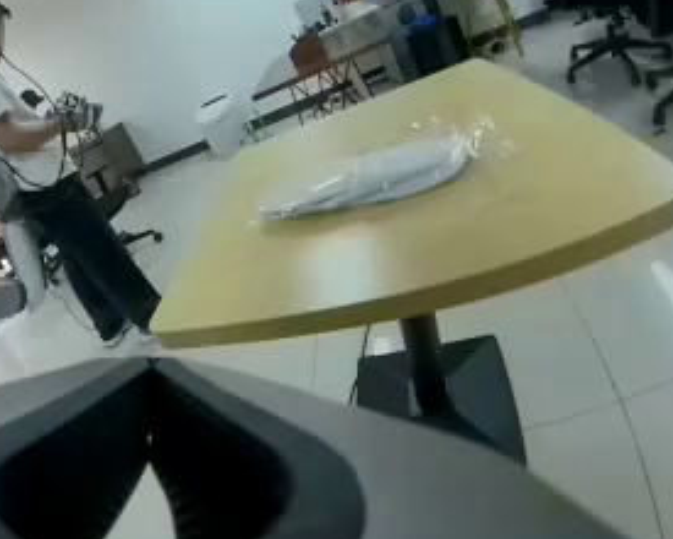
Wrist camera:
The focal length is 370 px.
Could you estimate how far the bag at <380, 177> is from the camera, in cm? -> 51.5 cm
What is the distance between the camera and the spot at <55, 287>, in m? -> 2.301 m
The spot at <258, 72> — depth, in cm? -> 332.7 cm
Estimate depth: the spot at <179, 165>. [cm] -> 374.7 cm
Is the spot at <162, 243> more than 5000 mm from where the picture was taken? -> no
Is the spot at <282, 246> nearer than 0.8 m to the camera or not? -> yes
